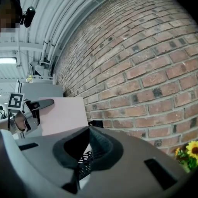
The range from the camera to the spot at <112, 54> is 307 mm.
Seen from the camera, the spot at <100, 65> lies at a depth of 365 mm.
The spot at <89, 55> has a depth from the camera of 423 mm.
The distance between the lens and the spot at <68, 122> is 236 mm.
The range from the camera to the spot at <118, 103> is 310 mm.
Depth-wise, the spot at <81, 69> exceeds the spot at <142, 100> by 257 mm.
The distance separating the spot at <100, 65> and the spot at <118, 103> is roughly 274 mm.
